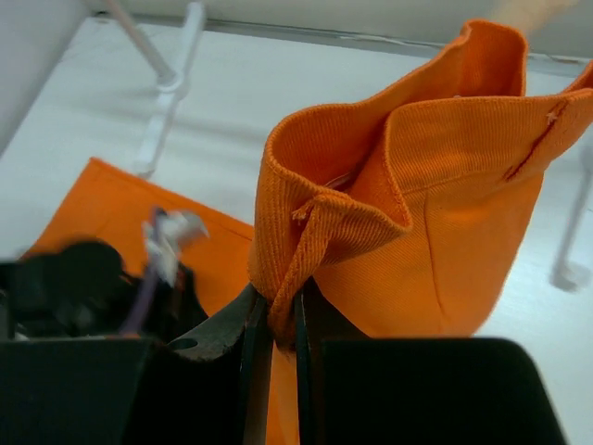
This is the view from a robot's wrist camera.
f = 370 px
Query: depth of the spot at pixel 164,257
Measure in inches. Reply in plain English.
Result: 14.6 in from the camera.
Query: Find out if the spot at pixel 470,117 is farther than 9 in from the camera
Reply YES or NO.
Result: NO.
Query: the camera and the spot at pixel 328,204 more than 7 in apart? Reply YES or NO.
Result: NO.
Query: Estimate the camera's range to the spot at pixel 281,148. Measure in inches. Reply in plain English.
Result: It's 4.3 in away.
Query: Next, the distance between the spot at pixel 357,233 and the spot at pixel 328,204. Measure in inches. Reply in plain English.
Result: About 0.6 in apart.
